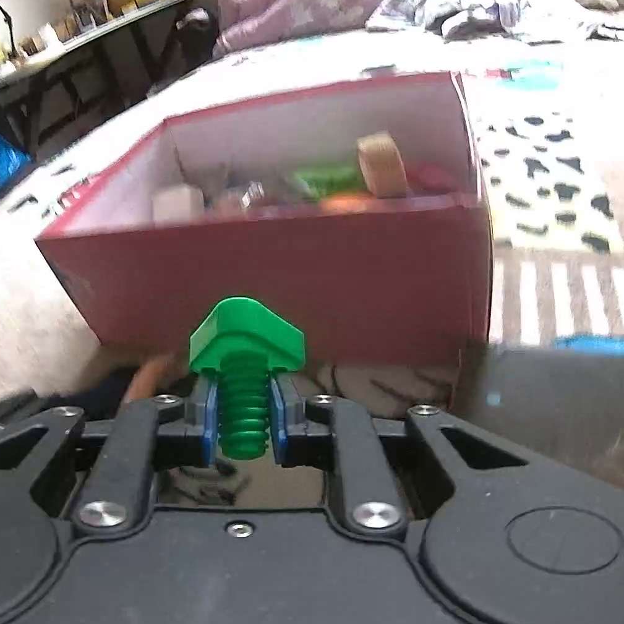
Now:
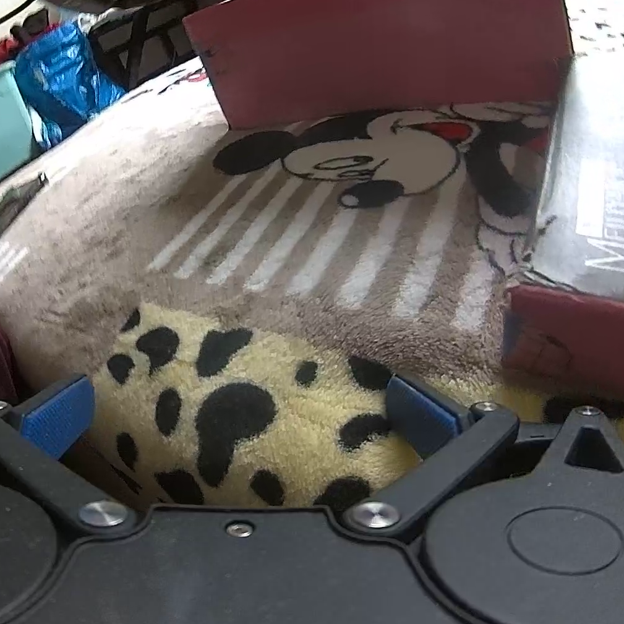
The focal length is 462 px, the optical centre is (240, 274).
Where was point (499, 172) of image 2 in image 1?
hidden
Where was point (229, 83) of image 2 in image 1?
[94, 308]
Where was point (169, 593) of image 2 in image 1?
on the gripper
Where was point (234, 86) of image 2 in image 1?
[99, 310]
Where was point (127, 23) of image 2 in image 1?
[25, 81]
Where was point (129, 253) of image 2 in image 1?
hidden
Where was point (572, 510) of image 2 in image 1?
on the gripper
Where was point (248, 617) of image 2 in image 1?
on the gripper
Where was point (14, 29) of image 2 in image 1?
out of view
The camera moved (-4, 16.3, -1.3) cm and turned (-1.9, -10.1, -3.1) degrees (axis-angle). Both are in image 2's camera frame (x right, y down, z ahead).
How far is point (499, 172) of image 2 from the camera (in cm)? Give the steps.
In image 1: hidden, so can't triangulate
Depth ≈ 19.4 cm
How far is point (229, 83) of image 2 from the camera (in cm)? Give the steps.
In image 1: (94, 308)
Lens distortion: too large to triangulate
Depth ≈ 35.0 cm
